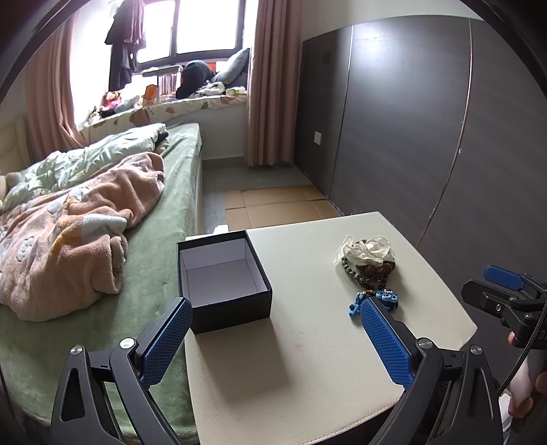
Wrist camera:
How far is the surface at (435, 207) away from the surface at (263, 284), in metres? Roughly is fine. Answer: 0.72 m
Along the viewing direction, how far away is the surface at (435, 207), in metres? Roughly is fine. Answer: 0.61 m
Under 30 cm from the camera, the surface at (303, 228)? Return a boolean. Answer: false
